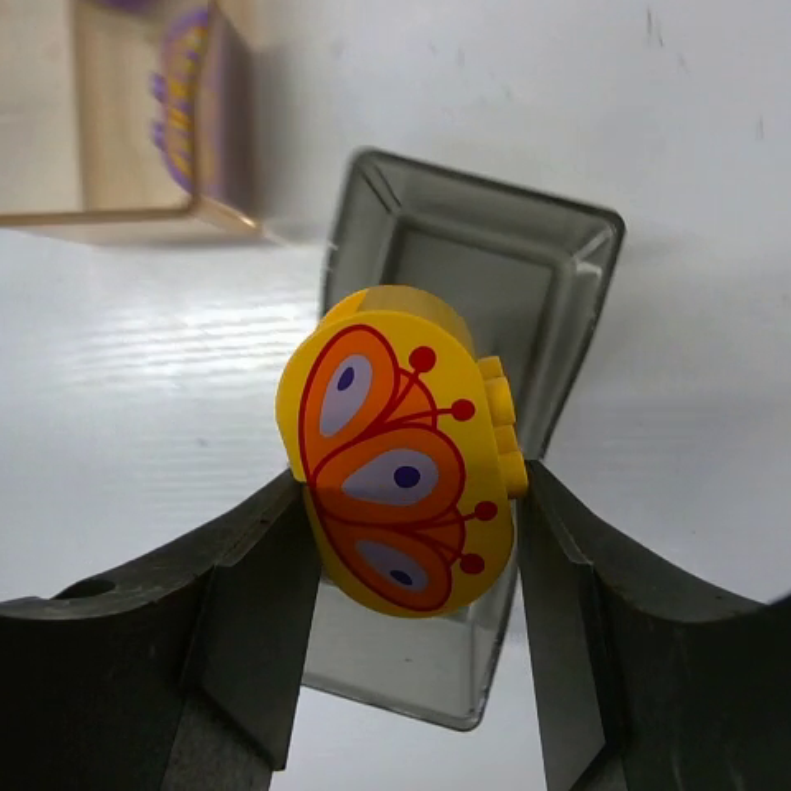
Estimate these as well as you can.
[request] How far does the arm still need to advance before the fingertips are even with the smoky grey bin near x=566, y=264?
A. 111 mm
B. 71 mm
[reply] A
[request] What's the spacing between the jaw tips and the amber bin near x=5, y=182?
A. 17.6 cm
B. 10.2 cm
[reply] A
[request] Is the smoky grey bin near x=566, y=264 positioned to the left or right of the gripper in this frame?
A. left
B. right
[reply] B
